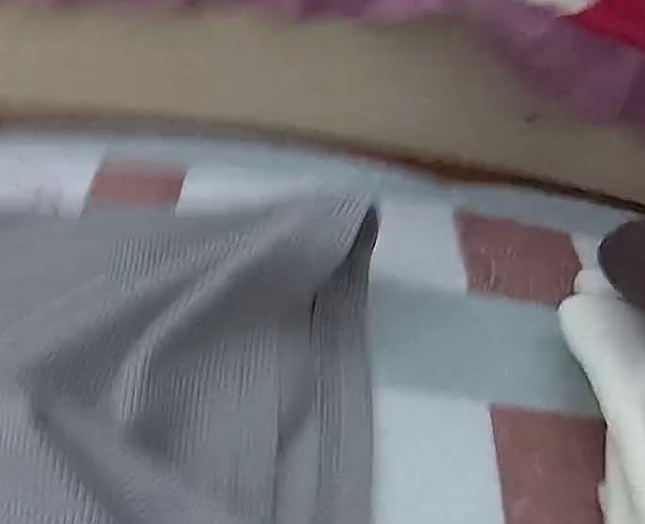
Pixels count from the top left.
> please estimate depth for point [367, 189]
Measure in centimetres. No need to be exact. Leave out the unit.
34
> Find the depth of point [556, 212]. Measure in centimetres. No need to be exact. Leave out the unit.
36
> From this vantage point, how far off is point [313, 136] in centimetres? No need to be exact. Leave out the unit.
37
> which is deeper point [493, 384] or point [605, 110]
point [605, 110]
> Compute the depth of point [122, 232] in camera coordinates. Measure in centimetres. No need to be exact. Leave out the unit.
29
